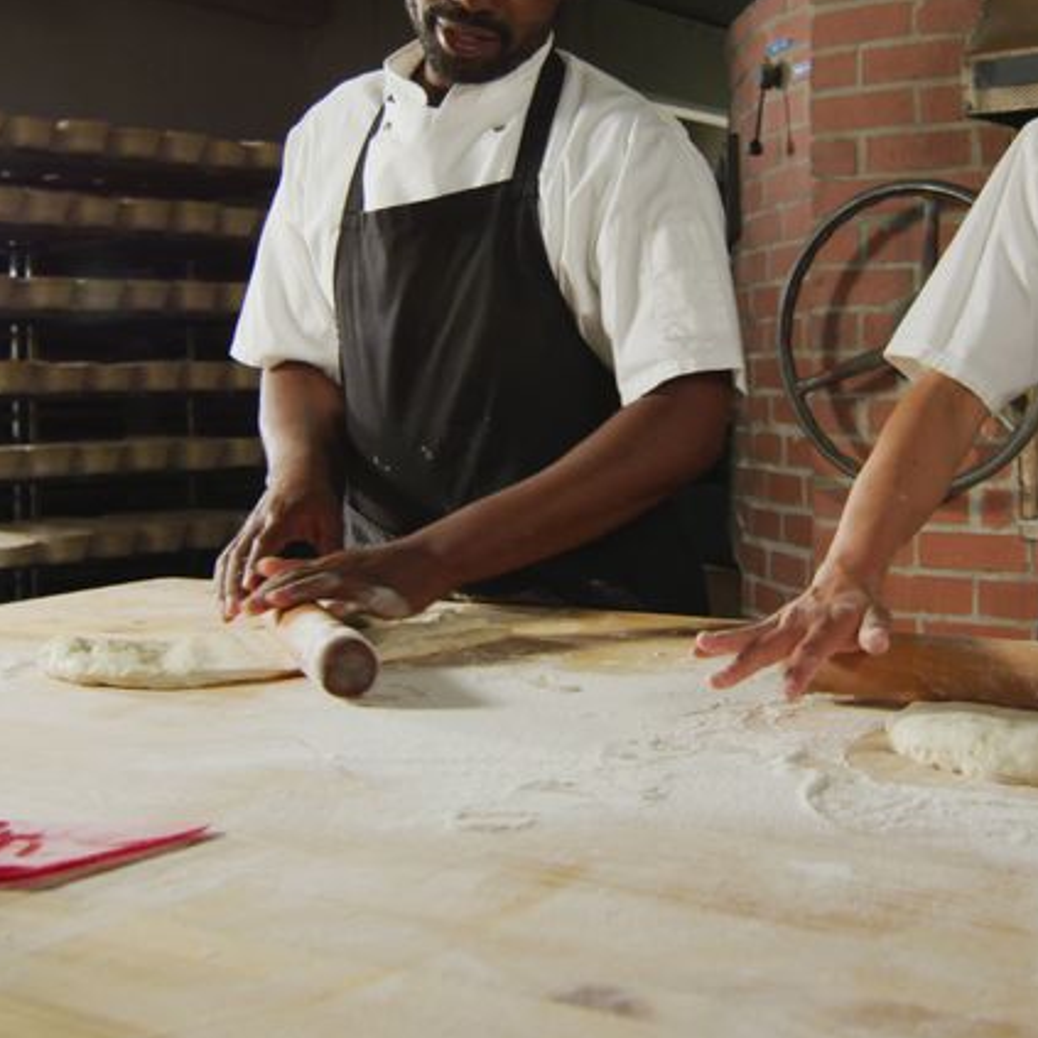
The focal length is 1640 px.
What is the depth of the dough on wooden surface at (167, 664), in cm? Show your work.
Edge pixels: (39, 665), (291, 659)
Physical size: about 22.0 cm
Apparent size = sqrt((291 - 39)^2 + (665 - 659)^2) = 252 px
Distance from the camera = focal length * physical size / apparent size = 1640 * 22.0 / 252 = 143.2 cm
